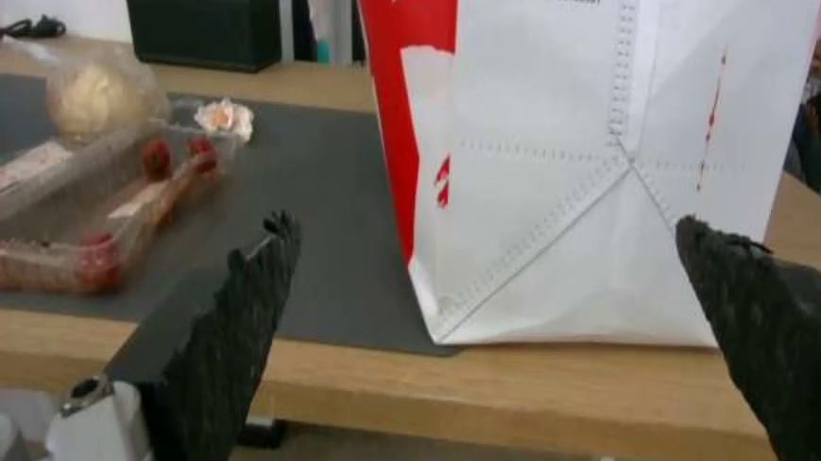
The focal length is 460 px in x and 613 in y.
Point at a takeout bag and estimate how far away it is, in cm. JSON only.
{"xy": [606, 128], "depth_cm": 24.6}
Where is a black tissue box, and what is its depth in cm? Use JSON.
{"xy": [203, 23], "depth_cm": 74.9}
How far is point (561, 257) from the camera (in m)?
0.265
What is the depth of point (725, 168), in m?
0.258
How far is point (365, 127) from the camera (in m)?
0.593
